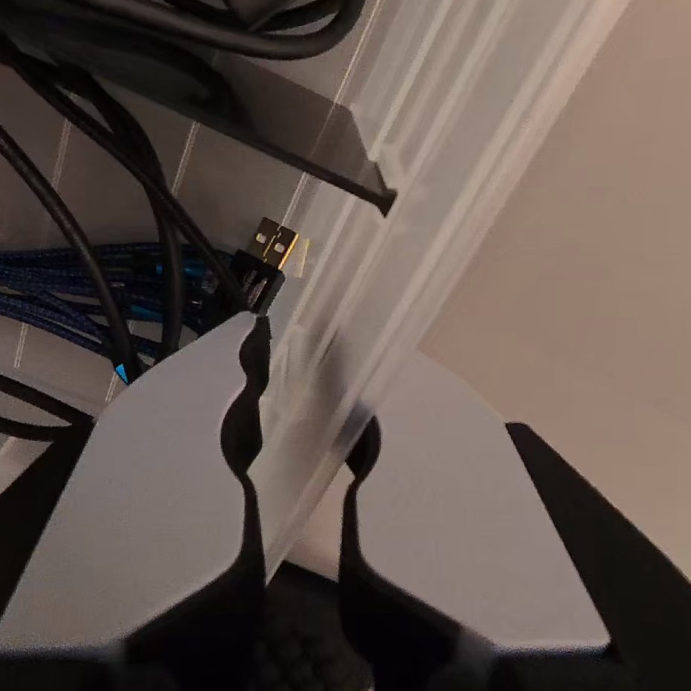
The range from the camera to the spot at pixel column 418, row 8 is 14 cm.
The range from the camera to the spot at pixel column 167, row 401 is 10 cm.
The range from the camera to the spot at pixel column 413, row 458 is 9 cm.
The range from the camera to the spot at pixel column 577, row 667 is 6 cm.
